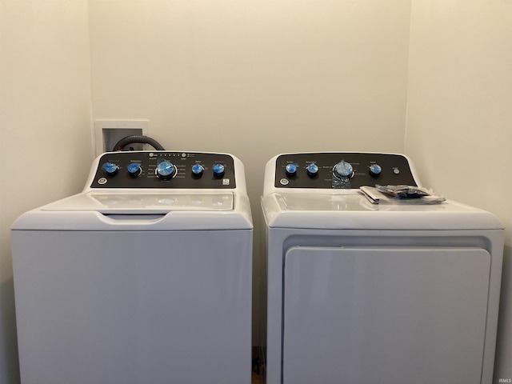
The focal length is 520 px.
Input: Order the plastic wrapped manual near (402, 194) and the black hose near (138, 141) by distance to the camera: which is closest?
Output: the plastic wrapped manual
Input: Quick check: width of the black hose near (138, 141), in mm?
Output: 34mm
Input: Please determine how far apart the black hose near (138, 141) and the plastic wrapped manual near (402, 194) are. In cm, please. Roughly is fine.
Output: 113cm
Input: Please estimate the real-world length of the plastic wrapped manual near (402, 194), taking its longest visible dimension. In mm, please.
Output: 290mm
